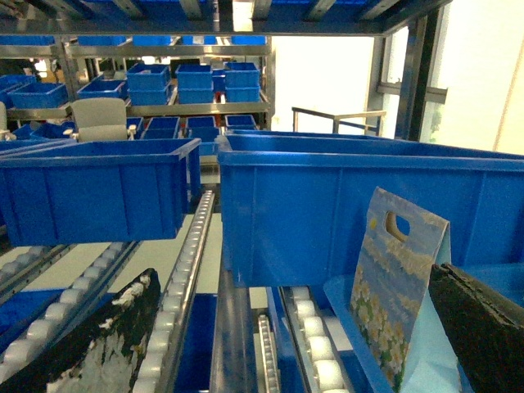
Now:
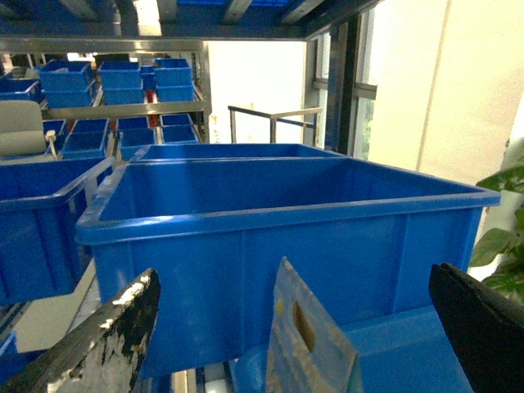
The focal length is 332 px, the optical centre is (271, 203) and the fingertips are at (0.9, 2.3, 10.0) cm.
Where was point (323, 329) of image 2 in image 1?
[418, 219]
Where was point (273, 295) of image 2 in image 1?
[364, 220]
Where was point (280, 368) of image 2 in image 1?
[370, 274]
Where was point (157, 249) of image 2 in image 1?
[275, 176]
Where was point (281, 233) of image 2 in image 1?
[371, 176]
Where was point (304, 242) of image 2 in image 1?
[389, 186]
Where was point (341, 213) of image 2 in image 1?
[425, 163]
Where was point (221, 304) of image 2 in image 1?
[316, 232]
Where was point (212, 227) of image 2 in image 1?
[318, 162]
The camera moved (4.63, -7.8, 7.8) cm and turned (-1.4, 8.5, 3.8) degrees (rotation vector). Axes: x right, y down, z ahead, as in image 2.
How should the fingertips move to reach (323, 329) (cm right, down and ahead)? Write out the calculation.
In image 1: (418, 219)
Lens distortion: small
With the camera's turn undone = (418, 219) rotated by (1.4, -8.5, -3.8) degrees = (363, 203)
Disparity in y = 203 - 329 = -126 px
Pixels from centre = 203 - 203 = 0 px
Depth = (focal length * move down - pixels from centre * move ahead) / disparity = (332 * (-7.8) - 0 * 7.8) / (-126) = (-2589.6 - 0) / (-126) = -2589.6 / (-126) = 20.6 cm
Right of the camera = (x - centre x) * depth / focal length = (323 - 271) * 20.6 / 332 = 3.2 cm
Down from the camera = (y - centre y) * depth / focal length = (329 - 203) * 20.6 / 332 = 7.8 cm
From the fingertips = (right, down, depth) - fingertips = (3.2, 7.8, 20.6) - (0.9, 2.3, 10.0) = (2.3, 5.5, 10.6) cm
Between the fingers? no
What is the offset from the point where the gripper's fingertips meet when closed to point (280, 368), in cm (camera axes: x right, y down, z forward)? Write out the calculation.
In image 1: (370, 274)
Lens distortion: small
With the camera's turn undone = (370, 274) rotated by (1.4, -8.5, -3.8) degrees = (322, 259)
Disparity in y = 259 - 368 = -109 px
Pixels from centre = 259 - 203 = 56 px
Depth = (focal length * move down - pixels from centre * move ahead) / disparity = (332 * (-7.8) - 56 * 7.8) / (-109) = (-2589.6 - 436.8) / (-109) = -3026.4 / (-109) = 27.8 cm
Right of the camera: about 0.7 cm
Down from the camera: about 14.0 cm
From the fingertips = (right, down, depth) - fingertips = (0.7, 14.0, 27.8) - (0.9, 2.3, 10.0) = (-0.2, 11.7, 17.8) cm
Between the fingers? no
